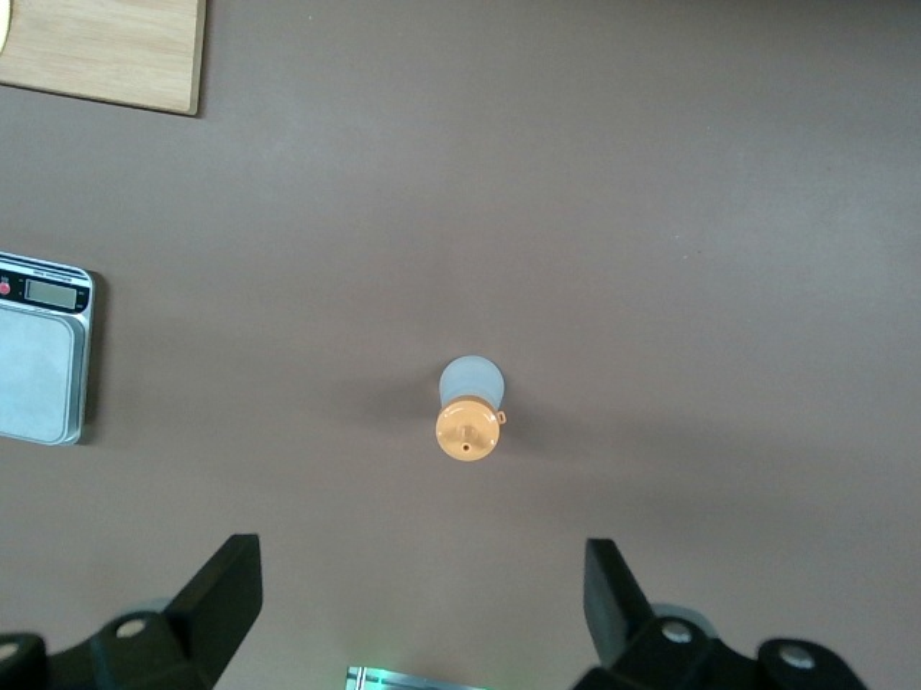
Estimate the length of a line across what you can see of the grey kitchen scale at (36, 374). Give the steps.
Real size ≈ 19.8 cm
Edge pixels: (47, 262), (47, 443)
Apparent size = 443 − 262 = 181 px
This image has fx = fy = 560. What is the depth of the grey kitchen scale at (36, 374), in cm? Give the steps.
Depth = focal length × real size / apparent size = 560 × 19.8 / 181 = 61.3 cm
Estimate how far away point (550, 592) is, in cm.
65.8
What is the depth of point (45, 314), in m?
0.59
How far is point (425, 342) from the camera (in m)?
0.61
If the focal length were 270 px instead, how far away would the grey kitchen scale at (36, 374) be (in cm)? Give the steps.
Depth = focal length × real size / apparent size = 270 × 19.8 / 181 = 29.5 cm
